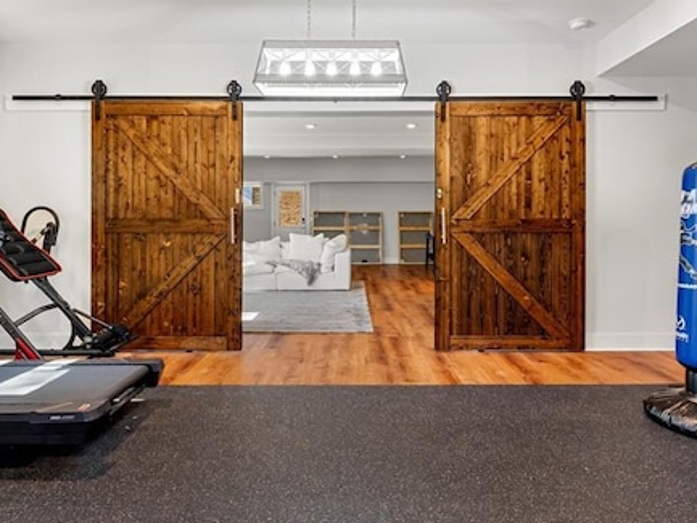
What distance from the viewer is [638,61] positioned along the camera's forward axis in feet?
12.8

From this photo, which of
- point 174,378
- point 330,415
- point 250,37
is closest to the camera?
point 330,415

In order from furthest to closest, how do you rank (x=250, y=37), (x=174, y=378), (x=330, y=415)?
(x=250, y=37) > (x=174, y=378) > (x=330, y=415)

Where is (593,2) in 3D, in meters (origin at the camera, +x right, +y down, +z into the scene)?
(1.55, -1.66, 3.47)

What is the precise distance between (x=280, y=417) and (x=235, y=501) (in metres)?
0.81

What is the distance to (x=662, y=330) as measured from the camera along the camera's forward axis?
14.6 feet

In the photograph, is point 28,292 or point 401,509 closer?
point 401,509

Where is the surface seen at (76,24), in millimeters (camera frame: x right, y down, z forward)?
(-1961, -1705, 3550)

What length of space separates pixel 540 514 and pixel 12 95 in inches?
174

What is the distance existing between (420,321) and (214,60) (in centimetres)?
323

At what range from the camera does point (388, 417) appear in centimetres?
269

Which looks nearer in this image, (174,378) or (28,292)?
(174,378)

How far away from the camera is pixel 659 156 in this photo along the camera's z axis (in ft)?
14.3

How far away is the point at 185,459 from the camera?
2136 millimetres

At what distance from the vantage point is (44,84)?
3.93m

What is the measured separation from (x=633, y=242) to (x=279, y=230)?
8854 millimetres

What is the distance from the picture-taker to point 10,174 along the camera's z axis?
3.97 m

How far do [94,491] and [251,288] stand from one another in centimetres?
576

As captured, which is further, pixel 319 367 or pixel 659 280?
pixel 659 280

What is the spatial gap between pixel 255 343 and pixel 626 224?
3.09 m

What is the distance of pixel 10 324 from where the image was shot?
302 cm

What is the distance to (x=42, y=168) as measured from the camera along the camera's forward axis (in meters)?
3.99

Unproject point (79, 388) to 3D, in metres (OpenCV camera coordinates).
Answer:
(-1.21, 0.57, 2.31)
